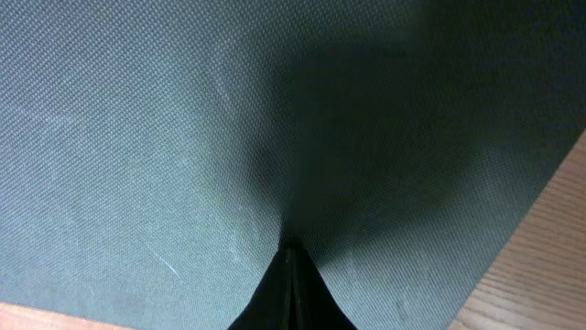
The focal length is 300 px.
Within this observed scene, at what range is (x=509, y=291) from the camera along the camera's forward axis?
203 millimetres

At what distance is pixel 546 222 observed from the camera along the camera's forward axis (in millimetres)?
180

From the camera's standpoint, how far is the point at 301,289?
6.9 centimetres

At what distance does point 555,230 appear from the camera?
182mm

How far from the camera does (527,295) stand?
20.4 centimetres

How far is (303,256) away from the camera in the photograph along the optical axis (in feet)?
0.288

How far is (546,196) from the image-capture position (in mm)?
173

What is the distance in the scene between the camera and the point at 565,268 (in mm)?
193

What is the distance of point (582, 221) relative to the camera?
0.587ft
